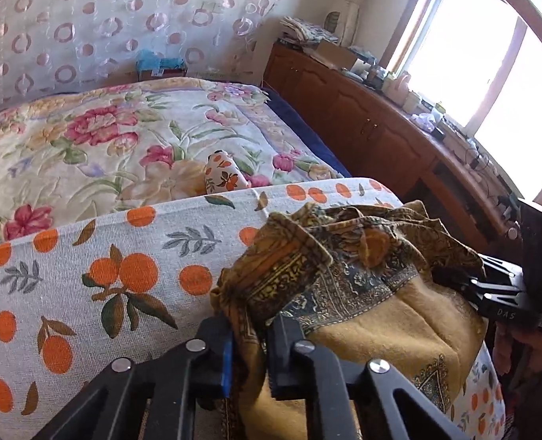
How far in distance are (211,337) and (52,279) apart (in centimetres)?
10.8

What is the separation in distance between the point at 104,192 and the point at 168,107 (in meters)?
0.475

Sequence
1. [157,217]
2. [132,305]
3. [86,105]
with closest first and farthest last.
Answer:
1. [132,305]
2. [157,217]
3. [86,105]

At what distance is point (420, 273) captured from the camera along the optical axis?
18.3cm

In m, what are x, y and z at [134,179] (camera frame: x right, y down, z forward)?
(-0.322, -0.102, 0.515)

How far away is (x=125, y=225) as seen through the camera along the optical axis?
0.141 metres

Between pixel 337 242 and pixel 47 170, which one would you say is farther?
pixel 47 170

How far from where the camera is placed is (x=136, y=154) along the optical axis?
57.3cm

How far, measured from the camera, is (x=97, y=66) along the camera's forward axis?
1062 mm

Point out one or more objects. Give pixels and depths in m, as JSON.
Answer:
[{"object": "wooden cabinet", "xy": [383, 133], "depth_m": 1.164}, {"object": "orange-print cloth", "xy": [71, 287], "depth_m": 0.102}, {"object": "floral bedspread", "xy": [130, 141], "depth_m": 0.600}, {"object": "mustard-and-brown patterned garment", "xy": [386, 322], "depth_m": 0.138}]

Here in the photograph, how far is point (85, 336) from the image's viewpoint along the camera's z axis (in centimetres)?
8.9

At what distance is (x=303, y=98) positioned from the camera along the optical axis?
154.2 cm

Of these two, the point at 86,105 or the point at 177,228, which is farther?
the point at 86,105

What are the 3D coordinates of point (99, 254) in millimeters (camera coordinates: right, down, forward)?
(-104, 19, 122)

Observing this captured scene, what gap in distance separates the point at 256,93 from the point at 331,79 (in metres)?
0.565

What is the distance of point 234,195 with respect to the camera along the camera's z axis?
194 mm

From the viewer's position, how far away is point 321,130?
4.896 feet
